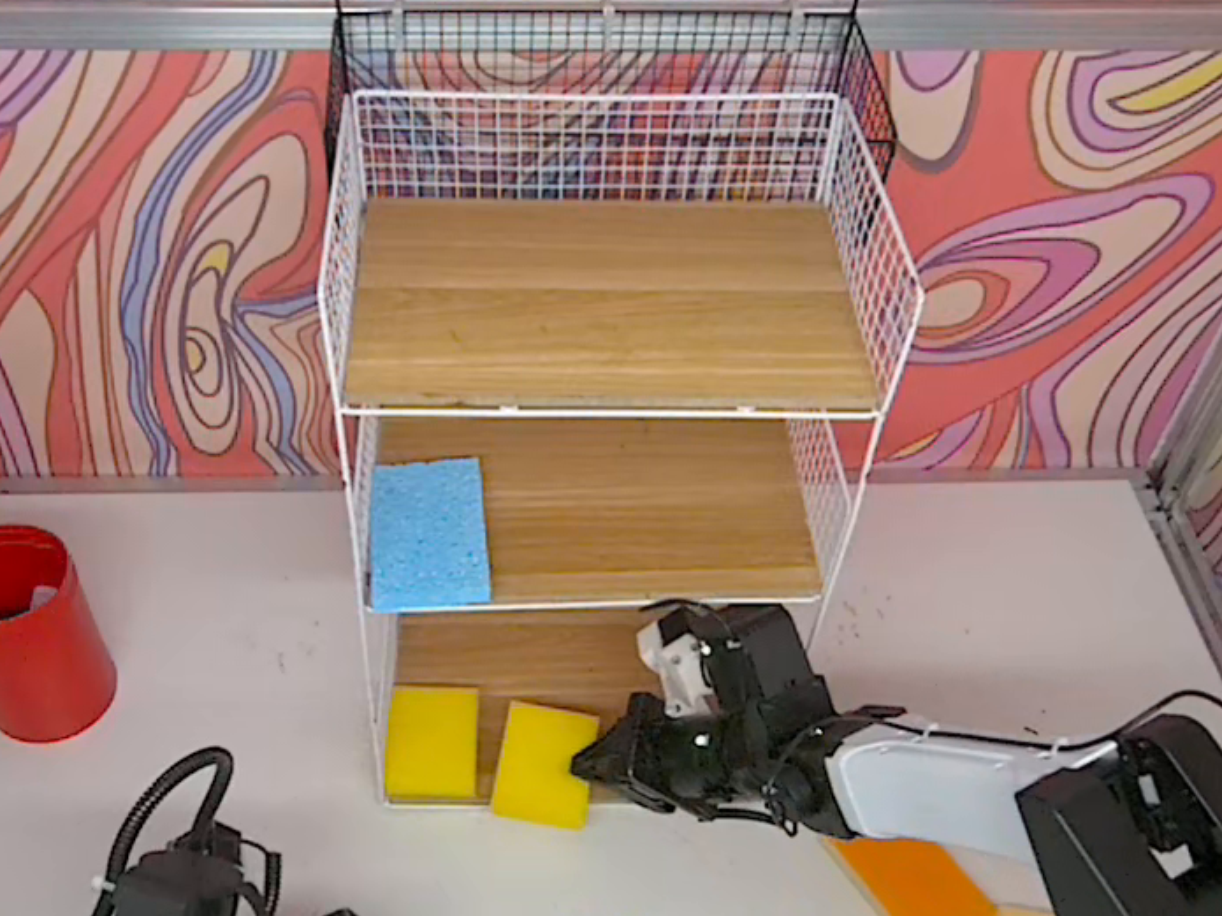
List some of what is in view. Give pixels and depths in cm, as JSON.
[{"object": "red plastic cup", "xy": [18, 621], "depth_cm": 94.0}]
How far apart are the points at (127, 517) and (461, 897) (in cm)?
55.4
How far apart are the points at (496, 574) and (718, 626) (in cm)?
14.6
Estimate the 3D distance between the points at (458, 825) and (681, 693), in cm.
20.7
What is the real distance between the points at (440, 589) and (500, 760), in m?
0.21
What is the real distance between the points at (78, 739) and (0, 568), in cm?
15.4
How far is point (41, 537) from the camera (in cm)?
100.1
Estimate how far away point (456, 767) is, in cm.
98.7
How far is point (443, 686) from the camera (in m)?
1.05
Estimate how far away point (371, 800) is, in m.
1.00
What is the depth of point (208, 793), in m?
0.75
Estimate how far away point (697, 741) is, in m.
0.87
